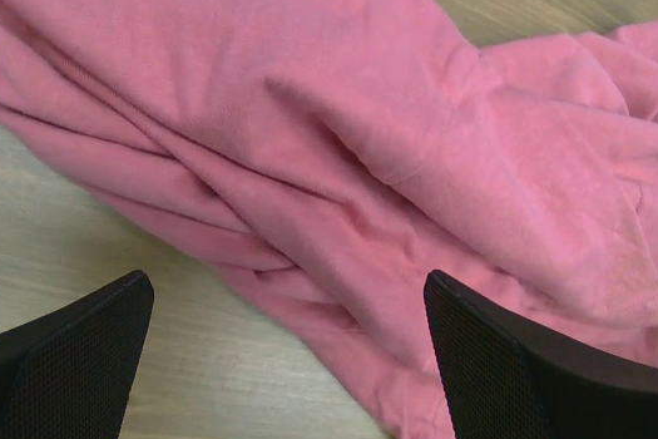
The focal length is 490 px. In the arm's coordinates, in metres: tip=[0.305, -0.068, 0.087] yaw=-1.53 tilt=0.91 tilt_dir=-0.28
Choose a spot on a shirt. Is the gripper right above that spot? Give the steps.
Shirt: at (327, 141)
Where the gripper would land: (245, 266)
Gap right in the picture ≈ 0.023 m
Gap up in the picture ≈ 0.047 m
Picture right, in the arm's axes = (cos(yaw), sin(yaw)) = (cos(-1.53), sin(-1.53)) = (0.041, -0.999)
Picture up, in the arm's axes = (-sin(yaw), cos(yaw)) = (0.999, 0.041)
Move = gap right × picture right + gap up × picture up = 0.023 × (0.041, -0.999) + 0.047 × (0.999, 0.041) = (0.048, -0.021) m
Target = tip + move = (0.305, -0.068) + (0.048, -0.021) = (0.353, -0.089) m
Distance to move = √(0.048² + (-0.021)²) = 0.052 m
Lined up (within 0.02 m)? 0.052 ≥ 0.02, so no
